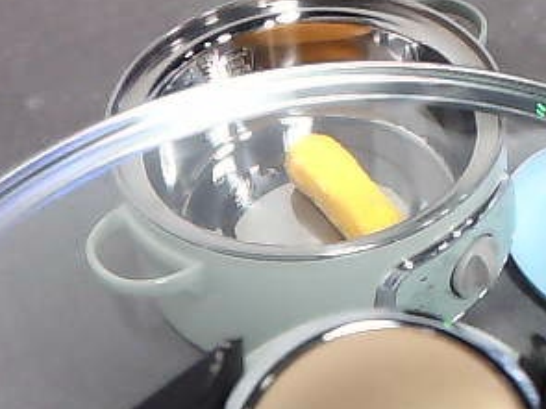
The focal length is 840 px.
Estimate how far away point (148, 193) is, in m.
0.47
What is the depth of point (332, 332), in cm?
10.9
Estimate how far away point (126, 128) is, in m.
0.18
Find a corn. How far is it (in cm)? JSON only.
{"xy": [326, 174], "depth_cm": 53.3}
